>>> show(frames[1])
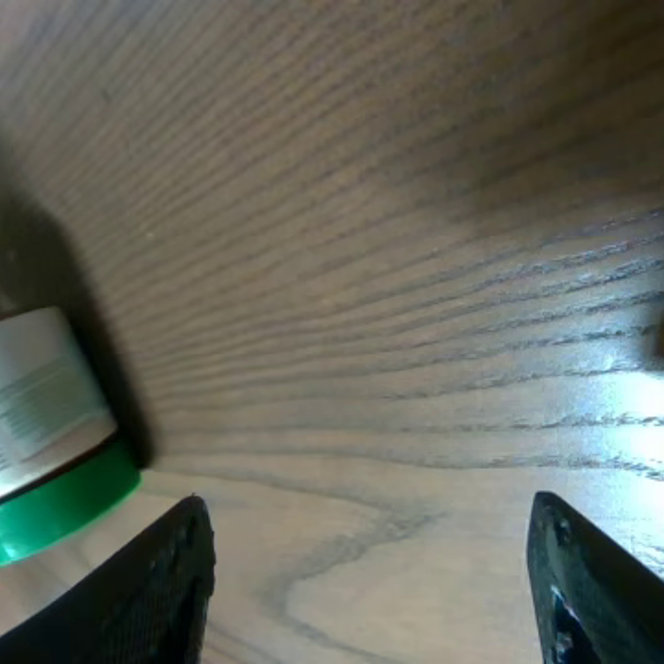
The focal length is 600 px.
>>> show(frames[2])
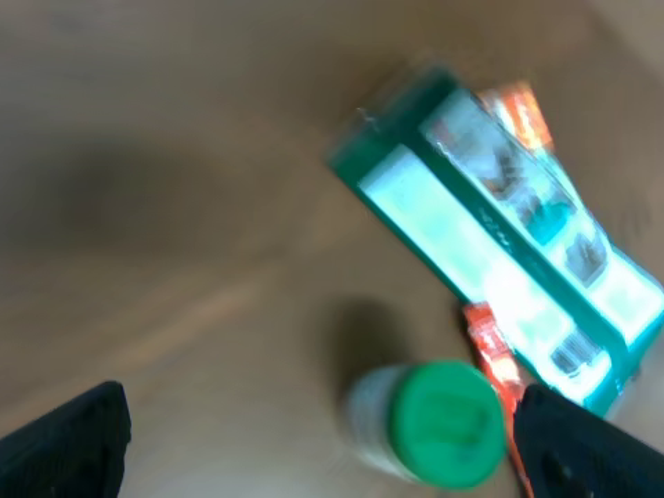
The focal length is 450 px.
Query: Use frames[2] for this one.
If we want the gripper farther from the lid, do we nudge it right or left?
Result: left
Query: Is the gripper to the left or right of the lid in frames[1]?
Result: right
